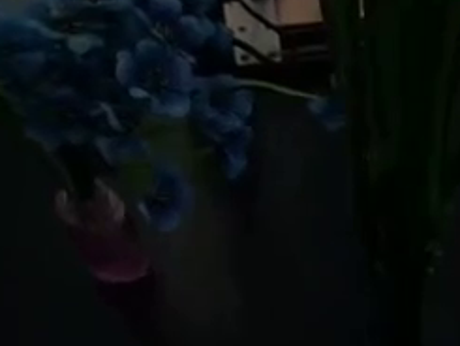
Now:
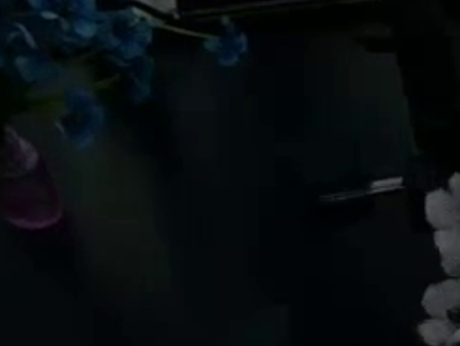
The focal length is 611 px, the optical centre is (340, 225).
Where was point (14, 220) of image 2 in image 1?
[96, 273]
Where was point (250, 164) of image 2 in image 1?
[347, 225]
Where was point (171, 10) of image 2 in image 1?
[273, 51]
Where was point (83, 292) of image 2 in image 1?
out of view
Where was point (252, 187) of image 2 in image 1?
[348, 252]
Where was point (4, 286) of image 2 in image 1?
out of view
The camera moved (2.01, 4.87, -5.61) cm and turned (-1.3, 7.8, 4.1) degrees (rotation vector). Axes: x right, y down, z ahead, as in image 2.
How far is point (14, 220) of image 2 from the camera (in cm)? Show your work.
Same point in image 1: (96, 273)
Lens distortion: small
With the camera's turn undone = (96, 273) rotated by (1.3, -7.8, -4.1) degrees = (-2, 283)
Disparity in y = 283 - 220 = 63 px
Pixels from centre = 283 - 225 = 58 px
Depth = (focal length × move down - pixels from centre × move ahead) / disparity = (611 × 4.87 - 58 × (-5.61)) / 63 = (2975.57 - (-325.38)) / 63 = 3300.95 / 63 = 52.4 cm
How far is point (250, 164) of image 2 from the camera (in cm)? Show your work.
Same point in image 1: (347, 225)
Lens distortion: small
With the camera's turn undone = (347, 225) rotated by (1.3, -7.8, -4.1) degrees = (263, 214)
Disparity in y = 214 - 164 = 50 px
Pixels from centre = 214 - 225 = -11 px
Depth = (focal length × move down - pixels from centre × move ahead) / disparity = (611 × 4.87 - (-11) × (-5.61)) / 50 = (2975.57 - 61.71) / 50 = 2913.86 / 50 = 58.3 cm
